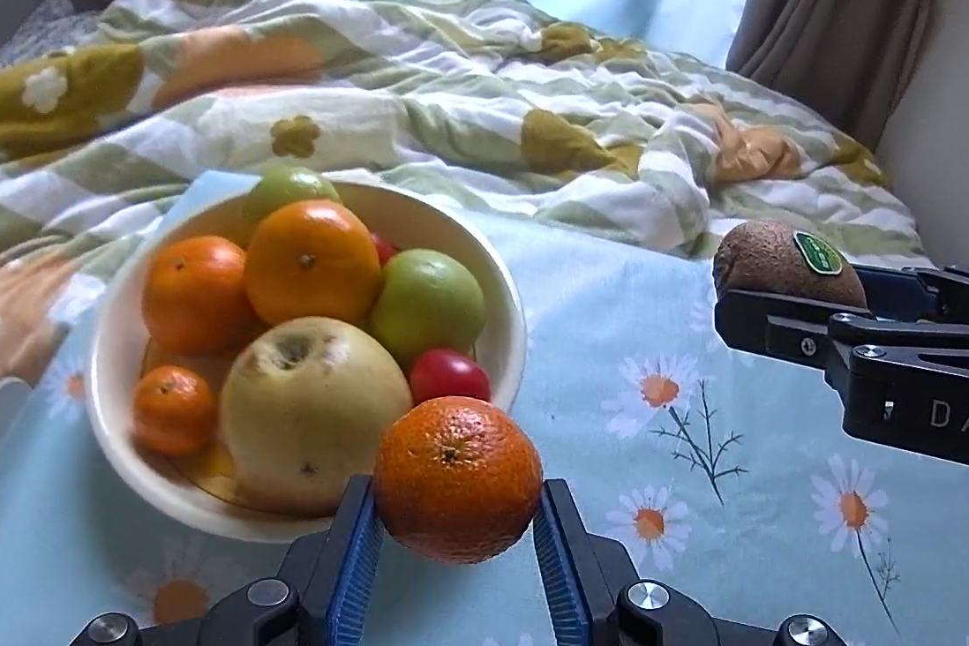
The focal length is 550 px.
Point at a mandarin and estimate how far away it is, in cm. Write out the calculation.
Pixel: (456, 481)
Endpoints: (377, 458), (539, 501)
Span in pixels = sqrt((539 - 377)**2 + (501 - 458)**2) = 168 px
Physical span ~ 3.5 cm
Distance = focal length * physical span / span in pixels = 550 * 3.5 / 168 = 11.5 cm
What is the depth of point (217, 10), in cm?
74.8
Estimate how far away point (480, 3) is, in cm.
99.6
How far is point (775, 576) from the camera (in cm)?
20.6
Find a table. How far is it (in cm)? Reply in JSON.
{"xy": [727, 519], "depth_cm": 22.3}
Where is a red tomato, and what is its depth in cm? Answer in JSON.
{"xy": [449, 374], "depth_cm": 20.0}
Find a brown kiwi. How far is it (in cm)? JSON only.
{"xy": [772, 265], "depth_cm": 14.9}
